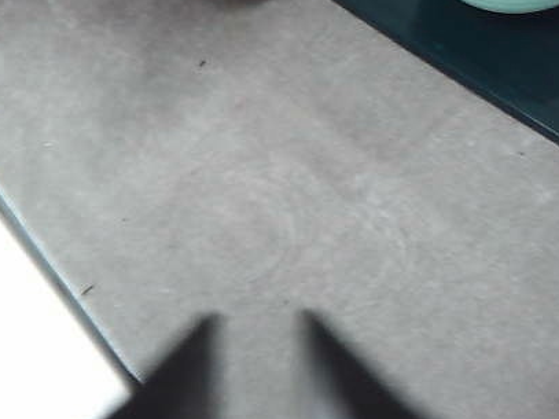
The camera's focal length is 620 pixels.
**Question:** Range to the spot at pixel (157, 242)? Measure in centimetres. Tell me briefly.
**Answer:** The spot at pixel (157, 242) lies at roughly 35.3 centimetres from the camera.

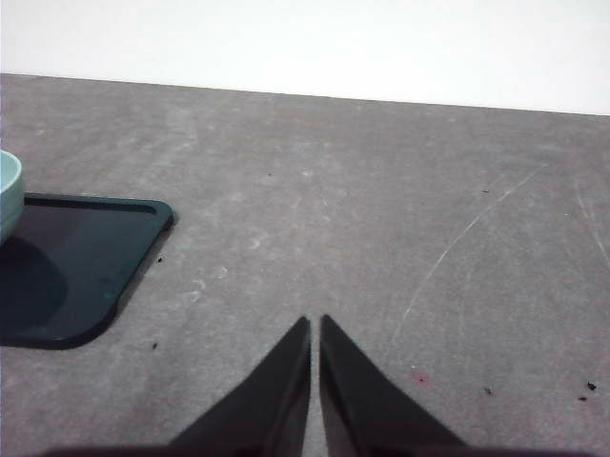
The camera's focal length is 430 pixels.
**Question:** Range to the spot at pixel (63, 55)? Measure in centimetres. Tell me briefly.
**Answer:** The spot at pixel (63, 55) lies at roughly 67.6 centimetres from the camera.

